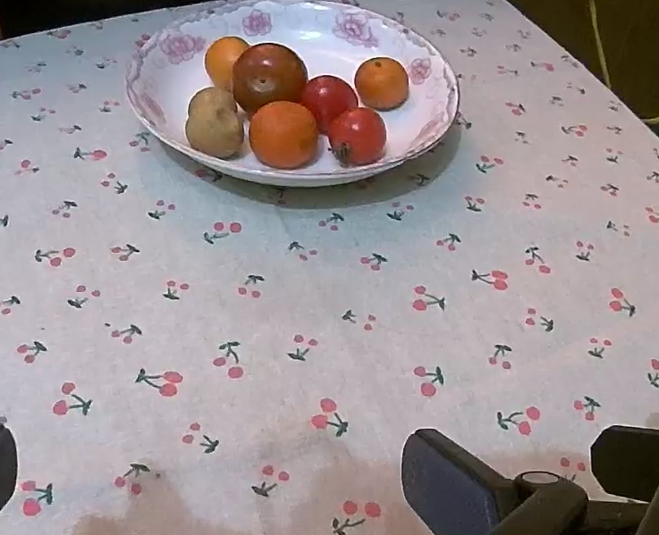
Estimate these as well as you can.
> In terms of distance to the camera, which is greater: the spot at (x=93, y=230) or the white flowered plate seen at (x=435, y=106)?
The white flowered plate seen at (x=435, y=106).
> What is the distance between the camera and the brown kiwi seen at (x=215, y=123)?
322 mm.
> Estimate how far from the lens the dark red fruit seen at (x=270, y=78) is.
340 mm.
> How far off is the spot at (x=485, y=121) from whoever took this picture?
401 mm.
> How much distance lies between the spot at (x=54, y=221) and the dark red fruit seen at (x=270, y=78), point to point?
134 mm.
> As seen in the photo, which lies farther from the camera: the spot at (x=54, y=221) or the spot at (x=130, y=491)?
The spot at (x=54, y=221).
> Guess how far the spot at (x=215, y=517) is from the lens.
218 mm.
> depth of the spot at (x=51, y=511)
208 mm.
